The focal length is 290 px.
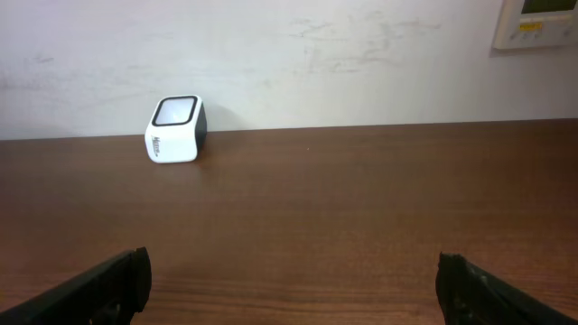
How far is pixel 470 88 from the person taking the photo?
0.563 metres

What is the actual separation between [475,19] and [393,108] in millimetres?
200

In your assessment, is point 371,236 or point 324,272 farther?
point 371,236

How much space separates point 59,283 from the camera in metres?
0.310

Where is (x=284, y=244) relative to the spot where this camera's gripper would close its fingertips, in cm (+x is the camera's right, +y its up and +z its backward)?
(-0.1, -6.1, -24.3)

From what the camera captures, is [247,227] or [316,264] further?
[247,227]

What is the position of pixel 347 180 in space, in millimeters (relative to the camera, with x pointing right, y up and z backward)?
(92, -28, -444)

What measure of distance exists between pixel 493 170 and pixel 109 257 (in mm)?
537

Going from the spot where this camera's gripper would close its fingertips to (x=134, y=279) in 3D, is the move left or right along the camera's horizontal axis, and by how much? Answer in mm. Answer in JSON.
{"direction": "left", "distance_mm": 47}

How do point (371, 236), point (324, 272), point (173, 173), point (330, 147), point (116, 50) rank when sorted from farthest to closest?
1. point (116, 50)
2. point (330, 147)
3. point (173, 173)
4. point (371, 236)
5. point (324, 272)

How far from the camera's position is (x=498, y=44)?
1.681 ft

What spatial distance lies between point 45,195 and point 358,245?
19.41 inches

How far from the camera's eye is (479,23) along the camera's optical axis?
505 millimetres

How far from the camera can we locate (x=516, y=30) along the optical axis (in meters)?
0.496

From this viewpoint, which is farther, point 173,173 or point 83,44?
point 83,44

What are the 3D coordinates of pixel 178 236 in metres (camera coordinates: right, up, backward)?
(-0.133, -0.093, -0.361)

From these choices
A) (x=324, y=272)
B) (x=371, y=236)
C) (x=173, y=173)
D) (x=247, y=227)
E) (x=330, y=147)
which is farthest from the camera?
(x=330, y=147)

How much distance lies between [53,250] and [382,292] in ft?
1.265

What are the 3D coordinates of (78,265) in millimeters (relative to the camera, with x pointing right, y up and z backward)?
(-238, -119, -331)

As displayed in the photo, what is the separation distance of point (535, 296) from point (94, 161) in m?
0.680

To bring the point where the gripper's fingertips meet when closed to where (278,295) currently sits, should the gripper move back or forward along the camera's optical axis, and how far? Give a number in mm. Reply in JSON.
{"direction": "forward", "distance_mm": 184}

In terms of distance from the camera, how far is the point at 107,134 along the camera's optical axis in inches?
26.69

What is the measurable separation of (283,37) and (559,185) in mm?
483

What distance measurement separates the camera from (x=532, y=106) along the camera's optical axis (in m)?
0.573

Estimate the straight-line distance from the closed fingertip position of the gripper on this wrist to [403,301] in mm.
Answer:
220

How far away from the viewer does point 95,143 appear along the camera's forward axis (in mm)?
637

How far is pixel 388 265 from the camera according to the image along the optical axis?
299mm
